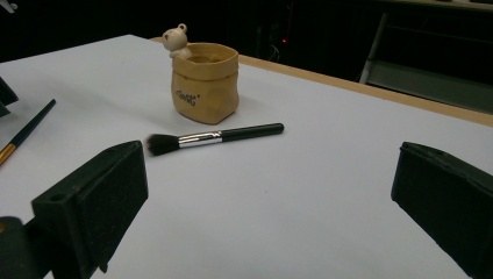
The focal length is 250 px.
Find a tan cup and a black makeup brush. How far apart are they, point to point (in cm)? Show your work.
Tan cup: pixel (205, 81), depth ≈ 27.2 cm
Black makeup brush: pixel (215, 136), depth ≈ 27.0 cm
Difference in the image plane ≈ 6.0 cm
Depth difference = 27.2 − 27.0 = 0.2 cm
Straight-line distance = √(difference in the image plane² + depth difference²) = √(6.0² + 0.2²) = 6.0 cm
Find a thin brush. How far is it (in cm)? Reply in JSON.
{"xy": [26, 131], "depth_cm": 27.9}
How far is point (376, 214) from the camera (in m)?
0.204
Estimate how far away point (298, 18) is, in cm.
183.7
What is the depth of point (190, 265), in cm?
16.7
